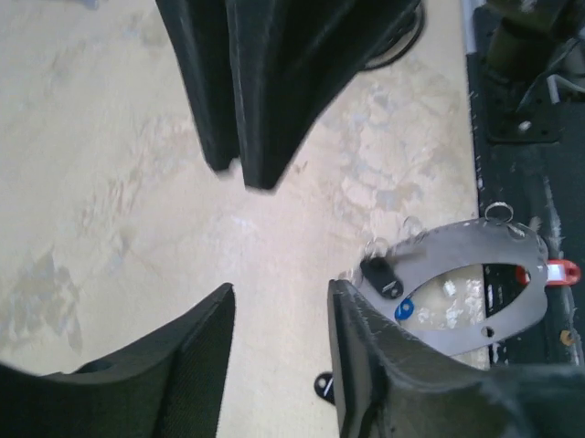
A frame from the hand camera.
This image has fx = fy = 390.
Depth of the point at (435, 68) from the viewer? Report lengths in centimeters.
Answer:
45.1
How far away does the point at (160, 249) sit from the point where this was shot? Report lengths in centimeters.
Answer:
40.1
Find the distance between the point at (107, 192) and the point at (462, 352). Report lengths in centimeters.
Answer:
39.3
